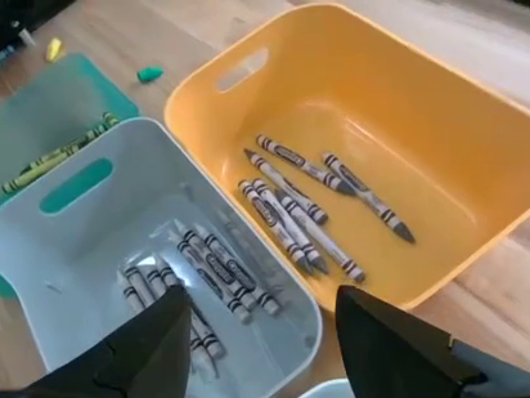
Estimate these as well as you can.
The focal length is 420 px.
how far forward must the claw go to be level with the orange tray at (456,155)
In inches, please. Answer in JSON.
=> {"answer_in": 6.5}
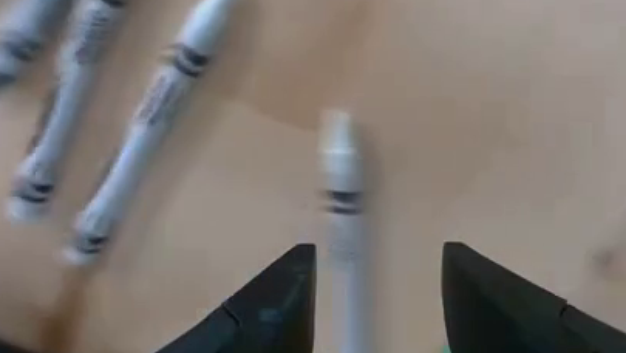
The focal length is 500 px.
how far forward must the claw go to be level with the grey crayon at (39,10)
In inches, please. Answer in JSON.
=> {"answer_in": 1.5}
